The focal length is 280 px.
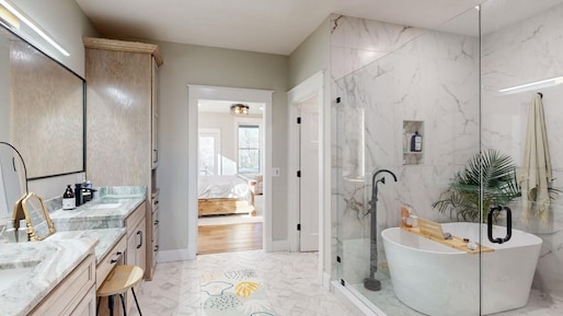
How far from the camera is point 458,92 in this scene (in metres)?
2.61

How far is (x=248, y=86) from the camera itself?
3.62m

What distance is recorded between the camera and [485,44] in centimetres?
219

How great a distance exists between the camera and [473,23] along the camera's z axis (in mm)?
2614

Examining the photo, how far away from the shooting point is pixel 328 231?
9.46 feet

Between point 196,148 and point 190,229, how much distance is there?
1.01m

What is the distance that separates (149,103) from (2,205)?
5.22ft

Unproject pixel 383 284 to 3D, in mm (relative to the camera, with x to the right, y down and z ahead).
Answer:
(905, 1136, 2592)

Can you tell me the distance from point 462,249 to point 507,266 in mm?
284

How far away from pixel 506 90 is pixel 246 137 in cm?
677

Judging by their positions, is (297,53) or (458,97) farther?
(297,53)

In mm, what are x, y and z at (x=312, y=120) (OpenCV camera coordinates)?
(415, -519, 3890)

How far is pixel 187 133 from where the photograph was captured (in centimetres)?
340

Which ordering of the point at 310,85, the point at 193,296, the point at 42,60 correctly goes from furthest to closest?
the point at 310,85, the point at 193,296, the point at 42,60

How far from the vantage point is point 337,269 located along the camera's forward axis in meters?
2.84

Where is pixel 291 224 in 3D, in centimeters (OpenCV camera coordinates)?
(12, 90, 379)

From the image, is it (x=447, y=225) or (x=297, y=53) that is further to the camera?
(x=297, y=53)

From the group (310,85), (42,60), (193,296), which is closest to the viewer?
(42,60)

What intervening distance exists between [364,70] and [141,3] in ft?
7.19

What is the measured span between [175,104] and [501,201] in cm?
327

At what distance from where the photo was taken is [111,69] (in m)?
2.73

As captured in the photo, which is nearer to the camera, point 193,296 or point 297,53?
point 193,296

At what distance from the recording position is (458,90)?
2.61m
